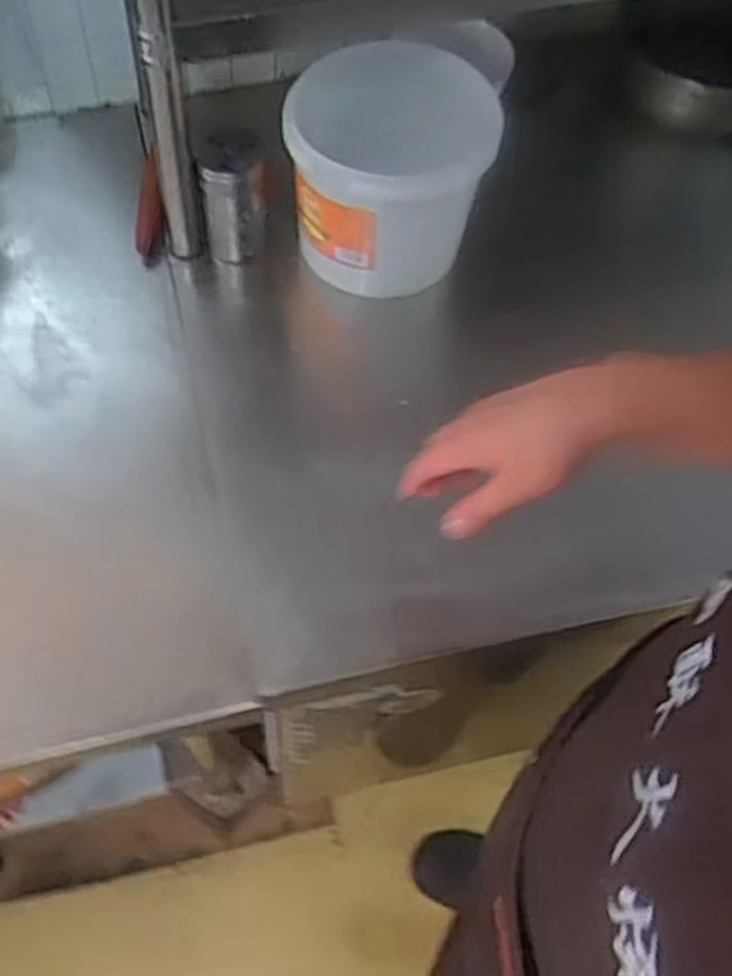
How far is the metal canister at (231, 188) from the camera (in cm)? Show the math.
Endpoints: (229, 129), (233, 265)
True size ≈ 14.3 cm
Size in pixels = √((233 − 229)² + (265 − 129)²) = 136 px
Focal length ≈ 890 px
Distance = focal length × true size ÷ size in pixels = 890 × 14.3 ÷ 136 = 93.6 cm
